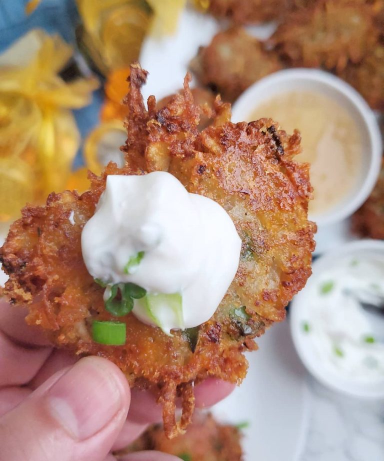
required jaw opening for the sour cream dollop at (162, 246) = 3 centimetres
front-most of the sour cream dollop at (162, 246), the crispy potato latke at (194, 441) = the sour cream dollop
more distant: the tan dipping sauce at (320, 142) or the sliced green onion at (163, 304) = the tan dipping sauce
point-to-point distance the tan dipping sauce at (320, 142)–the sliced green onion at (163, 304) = 14 centimetres
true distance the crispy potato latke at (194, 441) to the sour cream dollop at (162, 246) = 14 centimetres
